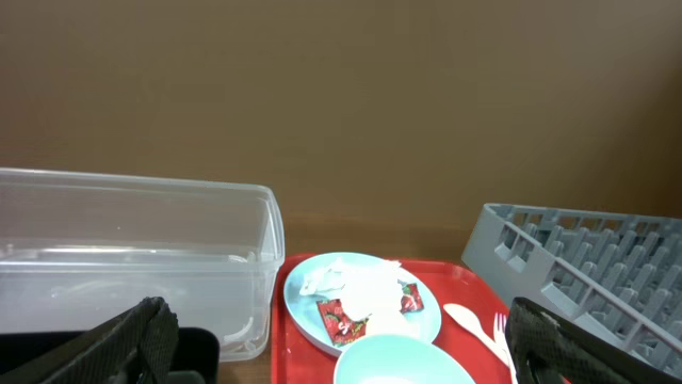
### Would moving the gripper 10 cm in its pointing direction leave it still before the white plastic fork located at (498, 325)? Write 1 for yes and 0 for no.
1

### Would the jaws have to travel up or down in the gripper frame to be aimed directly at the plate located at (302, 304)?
Down.

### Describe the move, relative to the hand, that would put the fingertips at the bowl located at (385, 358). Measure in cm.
Right: 4.0 cm, down: 19.9 cm, forward: 14.3 cm.

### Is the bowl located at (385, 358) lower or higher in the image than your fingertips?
Lower.

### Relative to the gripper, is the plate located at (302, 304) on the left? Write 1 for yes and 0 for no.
1

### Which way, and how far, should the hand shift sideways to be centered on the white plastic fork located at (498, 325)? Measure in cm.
Right: 18.9 cm.

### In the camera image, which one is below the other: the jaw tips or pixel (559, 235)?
The jaw tips.

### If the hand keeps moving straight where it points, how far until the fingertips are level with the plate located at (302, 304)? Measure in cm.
22.3 cm.

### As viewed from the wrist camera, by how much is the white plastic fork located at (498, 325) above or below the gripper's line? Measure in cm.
Down: 25.5 cm.

